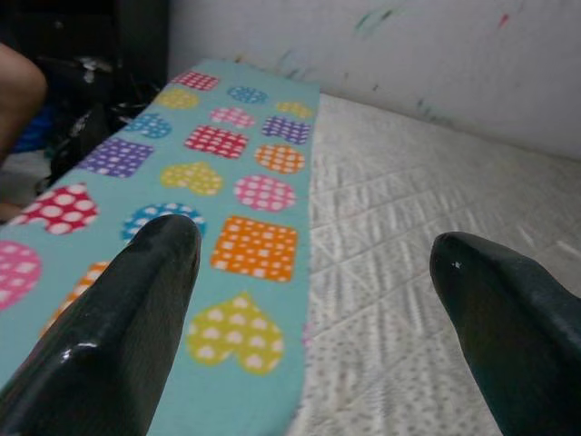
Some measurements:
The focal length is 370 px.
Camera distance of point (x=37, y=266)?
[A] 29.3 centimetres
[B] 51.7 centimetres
[B]
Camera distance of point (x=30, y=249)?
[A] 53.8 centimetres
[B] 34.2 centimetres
[A]
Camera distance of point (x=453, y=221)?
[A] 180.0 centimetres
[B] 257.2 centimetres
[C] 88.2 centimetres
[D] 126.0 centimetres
[C]
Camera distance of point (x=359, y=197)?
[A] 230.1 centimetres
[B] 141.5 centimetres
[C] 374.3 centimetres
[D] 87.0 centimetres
[D]
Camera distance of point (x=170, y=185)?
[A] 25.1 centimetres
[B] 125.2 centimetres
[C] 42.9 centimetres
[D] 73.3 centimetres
[D]
